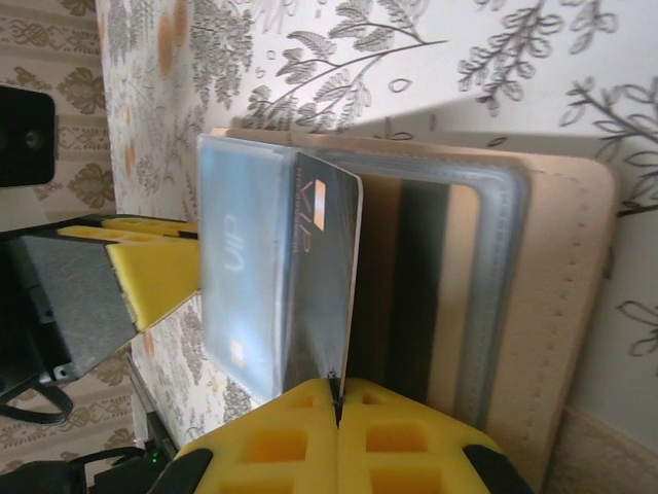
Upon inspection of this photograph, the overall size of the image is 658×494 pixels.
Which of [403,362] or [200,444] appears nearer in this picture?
[200,444]

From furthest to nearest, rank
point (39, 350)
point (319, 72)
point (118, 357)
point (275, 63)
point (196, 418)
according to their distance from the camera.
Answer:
point (118, 357) → point (196, 418) → point (39, 350) → point (275, 63) → point (319, 72)

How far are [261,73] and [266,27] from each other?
16 mm

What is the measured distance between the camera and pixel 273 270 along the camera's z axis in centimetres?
12.5

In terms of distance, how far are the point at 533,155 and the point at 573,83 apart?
1.2cm

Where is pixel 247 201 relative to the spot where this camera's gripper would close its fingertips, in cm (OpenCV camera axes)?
(-2.9, -5.1, 3.9)

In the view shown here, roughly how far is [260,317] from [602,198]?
104 millimetres

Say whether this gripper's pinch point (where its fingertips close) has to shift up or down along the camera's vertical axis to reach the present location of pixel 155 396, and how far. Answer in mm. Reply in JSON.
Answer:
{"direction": "down", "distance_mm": 134}

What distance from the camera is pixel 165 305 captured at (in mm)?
162

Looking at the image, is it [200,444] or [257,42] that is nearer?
[200,444]

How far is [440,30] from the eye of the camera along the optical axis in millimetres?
83

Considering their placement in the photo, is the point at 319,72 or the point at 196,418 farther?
the point at 196,418

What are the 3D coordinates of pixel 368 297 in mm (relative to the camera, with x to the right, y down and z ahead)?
(9, 12, 95)

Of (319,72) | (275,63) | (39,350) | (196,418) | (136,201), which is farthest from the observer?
(136,201)

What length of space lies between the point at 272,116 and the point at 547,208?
110mm

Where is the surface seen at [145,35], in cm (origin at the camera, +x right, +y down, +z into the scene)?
(-14.7, -16.6, 31.2)

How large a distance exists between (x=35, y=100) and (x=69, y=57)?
523mm

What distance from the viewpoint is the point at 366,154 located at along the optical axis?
0.306 ft

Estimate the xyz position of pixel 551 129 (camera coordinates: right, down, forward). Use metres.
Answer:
(0.037, -0.020, 0.067)

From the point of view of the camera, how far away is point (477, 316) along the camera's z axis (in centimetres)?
7.4

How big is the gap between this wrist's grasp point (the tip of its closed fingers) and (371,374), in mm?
10

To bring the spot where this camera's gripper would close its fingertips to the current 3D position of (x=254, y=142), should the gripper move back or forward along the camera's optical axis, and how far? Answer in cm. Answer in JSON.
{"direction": "forward", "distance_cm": 3.4}

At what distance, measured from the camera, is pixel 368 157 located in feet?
0.30

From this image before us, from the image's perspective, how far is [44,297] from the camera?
6.23 inches

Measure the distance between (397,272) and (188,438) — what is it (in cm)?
31.4

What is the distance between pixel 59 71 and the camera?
57.7 centimetres

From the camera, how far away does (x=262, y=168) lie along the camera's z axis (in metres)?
0.12
